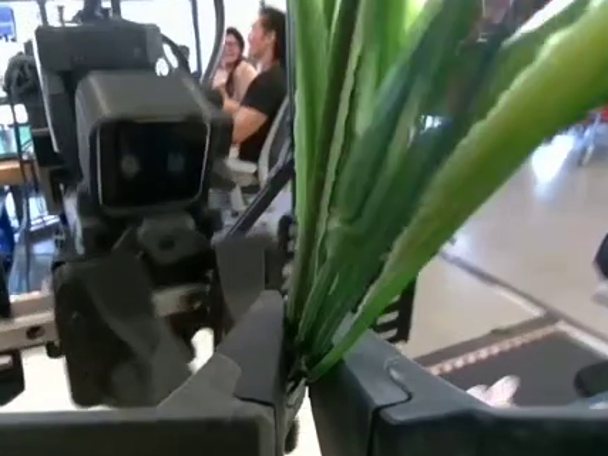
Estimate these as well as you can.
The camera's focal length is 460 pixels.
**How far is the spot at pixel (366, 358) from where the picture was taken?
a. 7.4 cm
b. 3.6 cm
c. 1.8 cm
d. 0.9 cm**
a

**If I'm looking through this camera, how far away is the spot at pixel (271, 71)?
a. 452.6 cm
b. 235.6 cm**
b

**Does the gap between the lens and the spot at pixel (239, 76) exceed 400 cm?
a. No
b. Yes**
a

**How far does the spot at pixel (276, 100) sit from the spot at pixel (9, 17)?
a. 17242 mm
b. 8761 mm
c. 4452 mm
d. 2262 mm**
d

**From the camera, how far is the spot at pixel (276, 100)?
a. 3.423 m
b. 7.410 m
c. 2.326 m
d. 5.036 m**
c

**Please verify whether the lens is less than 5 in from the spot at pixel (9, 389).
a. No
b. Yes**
a

